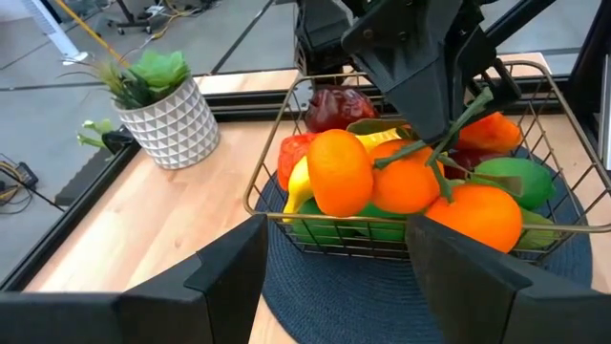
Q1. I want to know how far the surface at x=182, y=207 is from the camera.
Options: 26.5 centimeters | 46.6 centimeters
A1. 46.6 centimeters

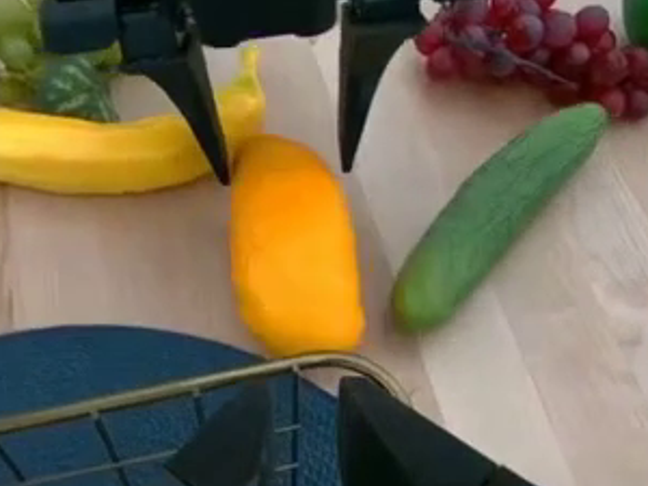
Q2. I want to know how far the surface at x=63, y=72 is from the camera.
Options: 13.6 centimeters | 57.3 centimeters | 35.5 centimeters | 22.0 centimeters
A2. 35.5 centimeters

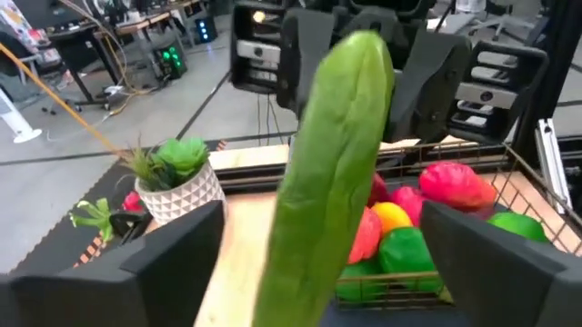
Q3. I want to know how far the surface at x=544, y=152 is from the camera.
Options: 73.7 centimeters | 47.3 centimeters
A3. 47.3 centimeters

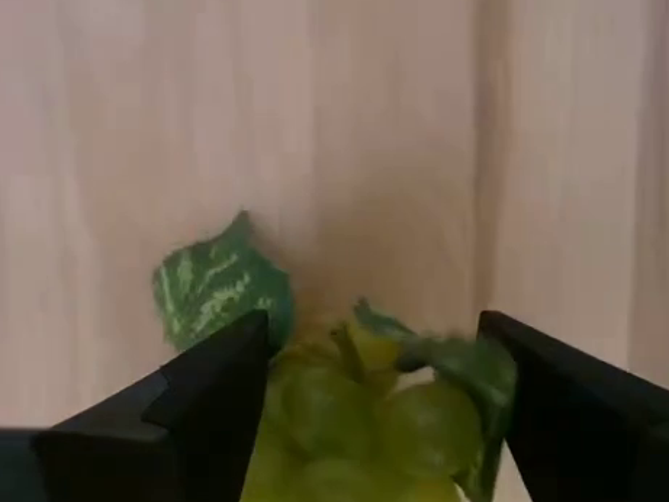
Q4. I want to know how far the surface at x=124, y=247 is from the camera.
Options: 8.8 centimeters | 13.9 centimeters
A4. 13.9 centimeters

